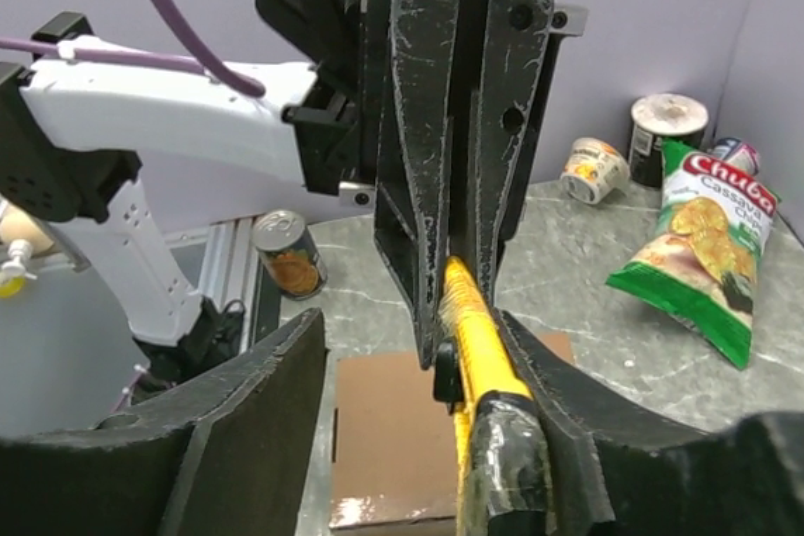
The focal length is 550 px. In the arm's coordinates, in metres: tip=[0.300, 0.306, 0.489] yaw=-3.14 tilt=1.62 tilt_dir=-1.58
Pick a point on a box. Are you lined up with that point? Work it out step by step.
Box: pixel (392, 438)
Spot straight below the gripper: below the image
Offset right in the image: about -0.079 m
Offset up in the image: about 0.154 m
Image right, in the arm's axes = (cos(yaw), sin(yaw)) = (cos(-3.14), sin(-3.14)) = (-1.000, -0.002)
Image up, in the arm's axes = (-sin(yaw), cos(yaw)) = (0.002, -1.000)
Move = offset right * image right + offset up * image up = -0.079 * (-1.000, -0.002) + 0.154 * (0.002, -1.000) = (0.079, -0.154) m
Target = tip + move = (0.300, 0.306) + (0.079, -0.154) = (0.379, 0.152) m
Distance to move = sqrt(0.079^2 + (-0.154)^2) = 0.173 m
Lined up (within 0.02 m)? 0.173 >= 0.02, so no
